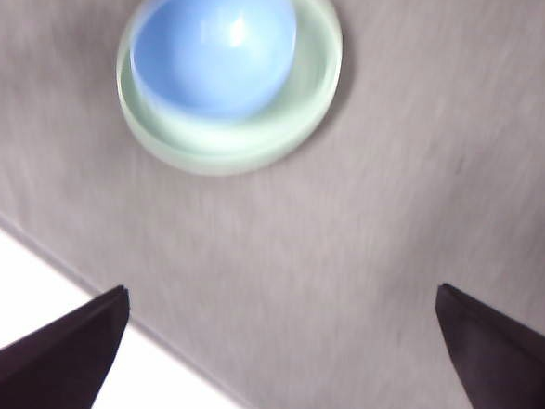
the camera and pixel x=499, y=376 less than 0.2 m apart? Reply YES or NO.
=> YES
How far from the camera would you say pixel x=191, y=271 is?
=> Approx. 0.356 m
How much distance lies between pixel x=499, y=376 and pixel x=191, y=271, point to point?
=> Approx. 0.291 m
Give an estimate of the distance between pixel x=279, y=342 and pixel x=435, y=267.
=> Approx. 0.136 m
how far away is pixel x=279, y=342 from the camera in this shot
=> Approx. 0.332 m
